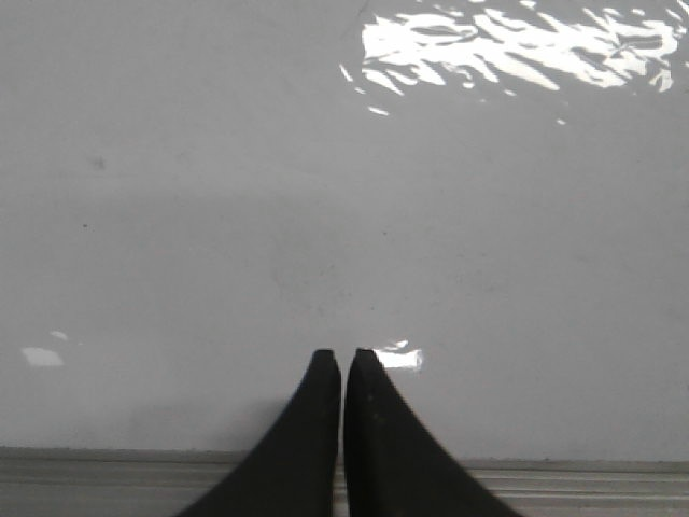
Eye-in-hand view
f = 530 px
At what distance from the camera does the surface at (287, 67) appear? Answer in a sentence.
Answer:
The distance between the lens and the surface at (287, 67) is 6.5 inches.
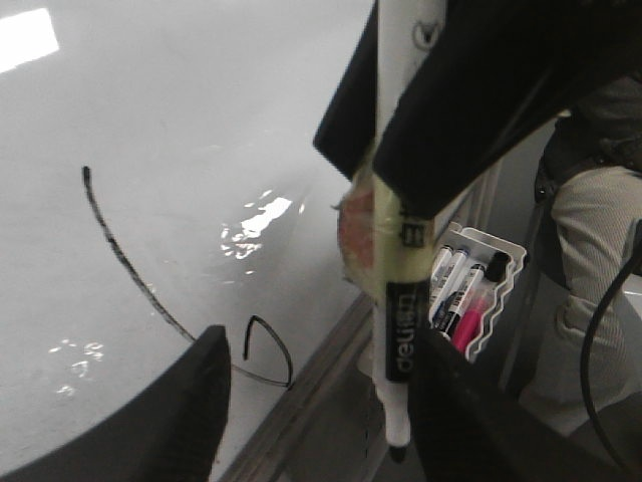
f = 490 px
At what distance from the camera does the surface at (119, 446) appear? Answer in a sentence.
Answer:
The distance between the lens and the surface at (119, 446) is 2.6 inches.
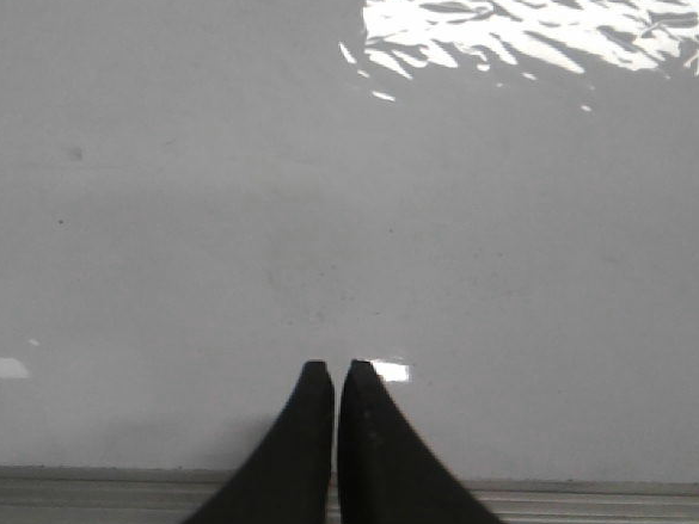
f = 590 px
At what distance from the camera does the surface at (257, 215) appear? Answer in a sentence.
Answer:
The distance between the lens and the surface at (257, 215) is 6.3 inches.
